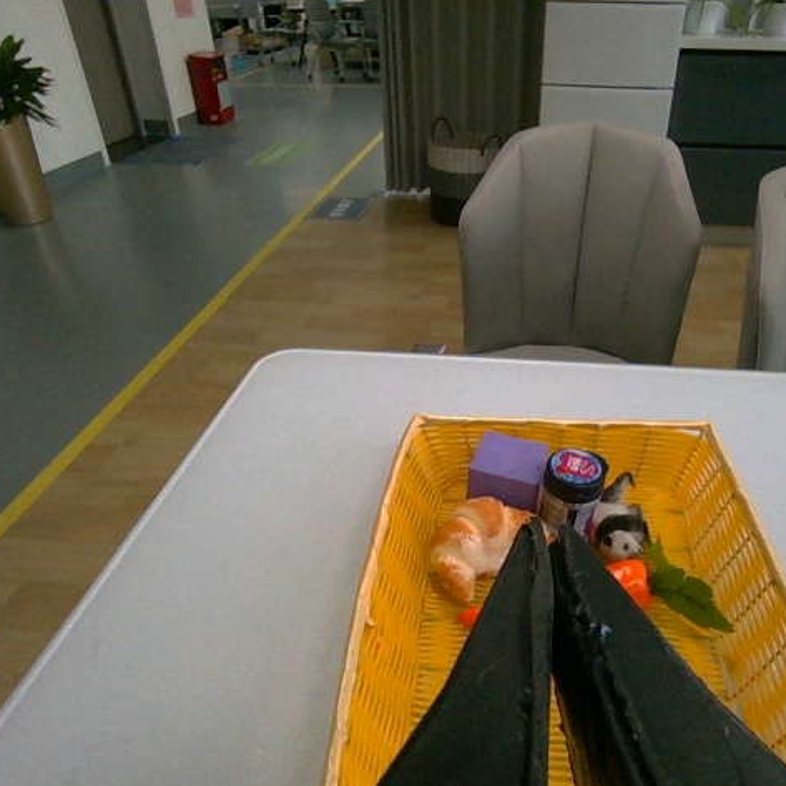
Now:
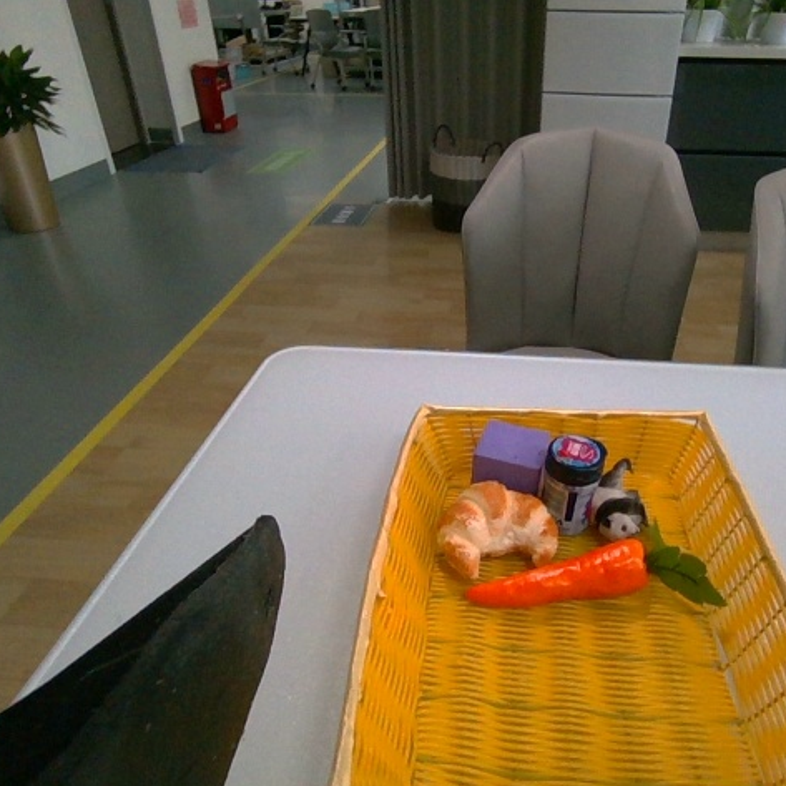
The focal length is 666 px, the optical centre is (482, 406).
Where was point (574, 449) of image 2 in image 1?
[573, 464]
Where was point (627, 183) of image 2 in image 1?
[628, 180]
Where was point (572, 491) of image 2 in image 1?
[572, 508]
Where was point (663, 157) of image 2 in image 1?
[665, 151]
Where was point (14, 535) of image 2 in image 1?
[4, 536]
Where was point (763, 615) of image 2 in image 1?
[773, 643]
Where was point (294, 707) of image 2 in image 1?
[279, 739]
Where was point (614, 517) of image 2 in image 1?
[615, 535]
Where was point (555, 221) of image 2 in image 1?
[555, 219]
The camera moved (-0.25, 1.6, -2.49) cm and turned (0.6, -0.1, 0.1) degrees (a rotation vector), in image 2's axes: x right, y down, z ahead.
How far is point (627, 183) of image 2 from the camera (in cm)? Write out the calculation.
Match in image 1: (628, 180)
Lens distortion: small
Without the rotation = (628, 180) rotated by (-0.6, 0.1, -0.1) degrees = (628, 187)
Shift in y = 187 − 183 = 4 px, too small to triangulate
Depth ≈ 114.6 cm
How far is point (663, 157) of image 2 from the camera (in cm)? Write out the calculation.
Match in image 1: (665, 151)
Lens distortion: small
Without the rotation = (665, 151) rotated by (-0.6, 0.1, -0.1) degrees = (665, 159)
Shift in x = 665 − 663 = 2 px, too small to triangulate
Depth ≈ 111.6 cm
